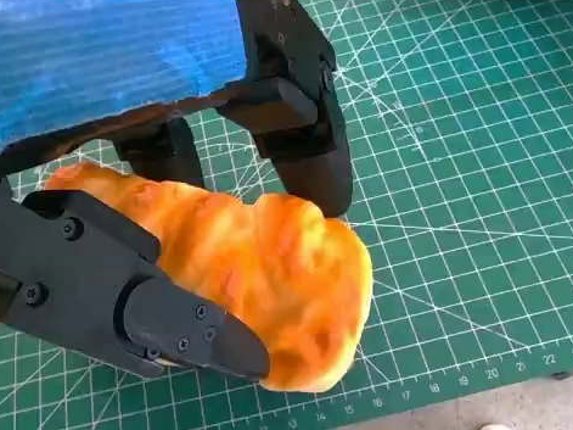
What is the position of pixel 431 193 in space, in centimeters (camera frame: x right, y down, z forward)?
(5.8, -0.9, 19.4)

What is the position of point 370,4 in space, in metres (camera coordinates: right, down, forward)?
(0.042, -0.107, 0.245)

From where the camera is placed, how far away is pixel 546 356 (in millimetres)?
163

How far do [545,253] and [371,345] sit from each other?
0.07 m

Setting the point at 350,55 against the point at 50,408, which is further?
the point at 350,55

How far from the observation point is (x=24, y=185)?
208 mm

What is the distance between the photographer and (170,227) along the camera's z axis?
131mm

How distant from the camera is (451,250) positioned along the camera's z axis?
18.2 centimetres

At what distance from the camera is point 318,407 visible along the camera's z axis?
15.9 cm

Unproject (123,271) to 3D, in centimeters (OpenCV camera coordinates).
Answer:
(-3.0, 1.0, 8.7)

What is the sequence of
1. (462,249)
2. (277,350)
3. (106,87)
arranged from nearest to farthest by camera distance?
(106,87)
(277,350)
(462,249)

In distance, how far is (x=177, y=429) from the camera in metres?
0.16

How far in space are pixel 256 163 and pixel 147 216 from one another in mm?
83

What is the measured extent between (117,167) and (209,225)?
0.10 metres

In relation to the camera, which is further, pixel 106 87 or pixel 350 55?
pixel 350 55

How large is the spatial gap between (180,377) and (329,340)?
65 mm

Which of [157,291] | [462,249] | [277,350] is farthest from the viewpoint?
[462,249]

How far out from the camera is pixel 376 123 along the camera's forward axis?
21.1cm

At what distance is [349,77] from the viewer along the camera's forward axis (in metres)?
0.22

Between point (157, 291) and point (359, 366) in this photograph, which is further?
point (359, 366)

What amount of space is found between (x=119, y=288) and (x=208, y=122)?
0.467ft

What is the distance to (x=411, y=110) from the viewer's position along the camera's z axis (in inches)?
8.40
